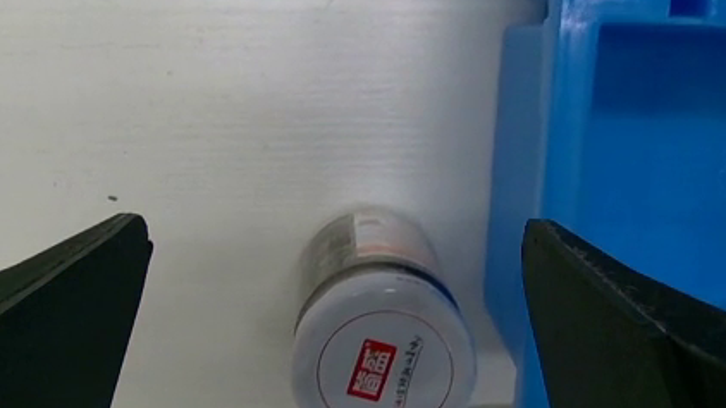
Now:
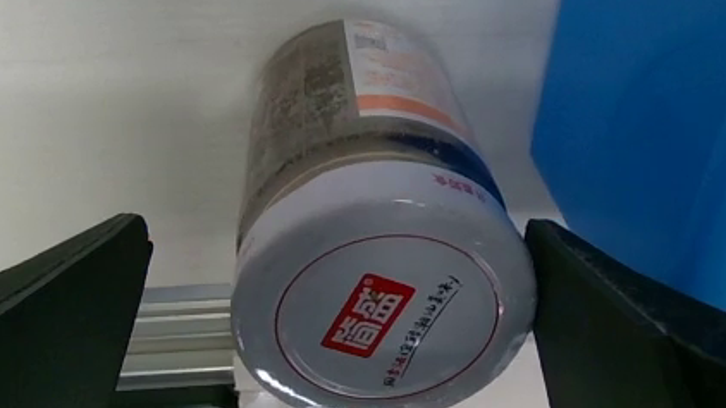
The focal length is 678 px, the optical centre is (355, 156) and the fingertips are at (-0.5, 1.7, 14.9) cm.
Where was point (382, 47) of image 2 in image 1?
[377, 223]
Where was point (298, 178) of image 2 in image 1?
[321, 290]
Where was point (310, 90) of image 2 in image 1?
[331, 250]
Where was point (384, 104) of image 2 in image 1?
[372, 253]
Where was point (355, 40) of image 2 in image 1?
[359, 221]
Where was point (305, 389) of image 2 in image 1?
out of view
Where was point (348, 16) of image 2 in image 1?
[356, 211]
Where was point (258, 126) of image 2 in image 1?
[300, 277]
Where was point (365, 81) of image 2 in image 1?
[363, 243]
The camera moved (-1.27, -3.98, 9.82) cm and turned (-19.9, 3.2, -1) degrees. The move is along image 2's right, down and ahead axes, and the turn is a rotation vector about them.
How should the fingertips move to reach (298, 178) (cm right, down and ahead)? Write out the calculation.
Same point in image 1: (321, 290)
Lens distortion: small
Without the rotation = (321, 290) rotated by (19.9, -3.2, 1) degrees = (283, 51)
Disparity in y = 51 − 178 = -127 px
Pixels from centre = 51 − 156 = -105 px
Depth = (focal length × move down − pixels from centre × move ahead) ÷ disparity = (678 × (-3.98) − (-105) × 9.82) ÷ (-127) = (-2698.44 − (-1031.1)) ÷ (-127) = -1667.34 ÷ (-127) = 13.1 cm
Right of the camera = (x − centre x) × depth ÷ focal length = (298 − 355) × 13.1 ÷ 678 = -1.1 cm
Down from the camera = (y − centre y) × depth ÷ focal length = (178 − 156) × 13.1 ÷ 678 = 0.4 cm
From the fingertips = (right, down, depth) − fingertips = (-1.1, 0.4, 13.1) − (-0.5, 1.7, 14.9) = (-0.6, -1.3, -1.8) cm
Is that point where the fingertips would close? no
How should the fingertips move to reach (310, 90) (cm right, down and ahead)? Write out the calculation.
Same point in image 1: (331, 250)
Lens distortion: small
Without the rotation = (331, 250) rotated by (19.9, -3.2, 1) degrees = (292, 11)
Disparity in y = 11 − 90 = -79 px
Pixels from centre = 11 − 156 = -145 px
Depth = (focal length × move down − pixels from centre × move ahead) ÷ disparity = (678 × (-3.98) − (-145) × 9.82) ÷ (-79) = (-2698.44 − (-1423.9)) ÷ (-79) = -1274.54 ÷ (-79) = 16.1 cm
Right of the camera = (x − centre x) × depth ÷ focal length = (310 − 355) × 16.1 ÷ 678 = -1.1 cm
Down from the camera = (y − centre y) × depth ÷ focal length = (90 − 156) × 16.1 ÷ 678 = -1.6 cm
From the fingertips = (right, down, depth) − fingertips = (-1.1, -1.6, 16.1) − (-0.5, 1.7, 14.9) = (-0.6, -3.3, 1.2) cm
Is that point where the fingertips would close? no
